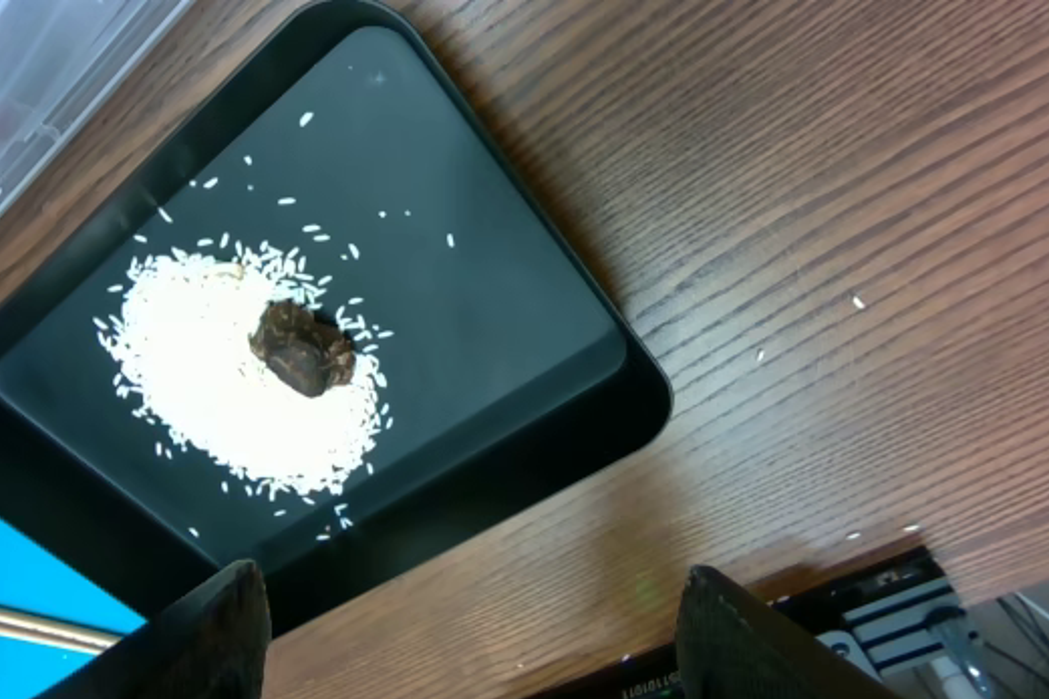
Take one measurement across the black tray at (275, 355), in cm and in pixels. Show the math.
Real size ≈ 19.9 cm
Opposite edges: (116, 194), (458, 541)
Apparent size = √((458 − 116)² + (541 − 194)²) = 487 px
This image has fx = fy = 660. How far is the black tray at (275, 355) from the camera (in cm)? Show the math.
Depth = focal length × real size / apparent size = 660 × 19.9 / 487 = 27.0 cm
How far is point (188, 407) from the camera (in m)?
0.299
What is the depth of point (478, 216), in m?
0.247
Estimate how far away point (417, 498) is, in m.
0.316
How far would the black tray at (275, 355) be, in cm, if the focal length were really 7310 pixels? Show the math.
Depth = focal length × real size / apparent size = 7310 × 19.9 / 487 = 298.7 cm
